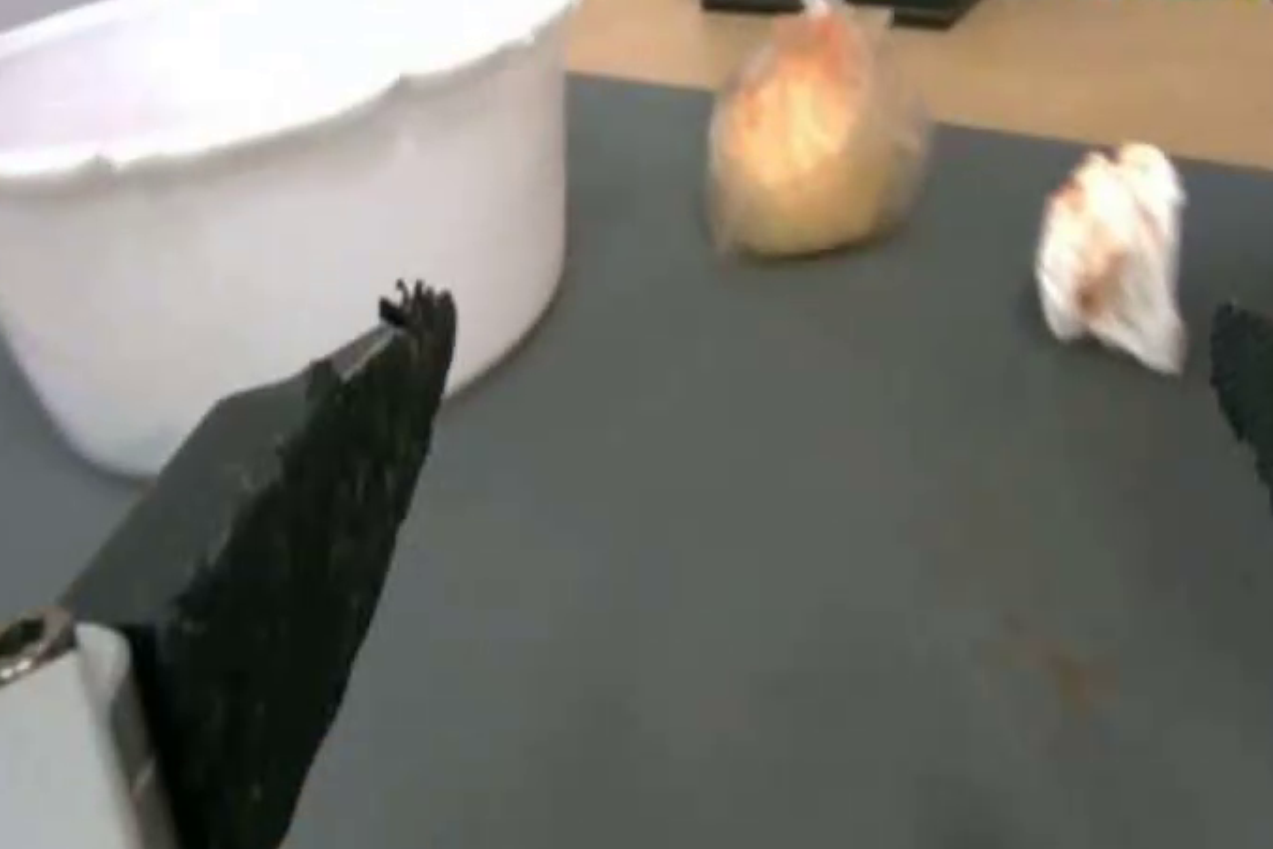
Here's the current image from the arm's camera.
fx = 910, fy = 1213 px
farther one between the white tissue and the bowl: the white tissue
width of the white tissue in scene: 4.4 centimetres
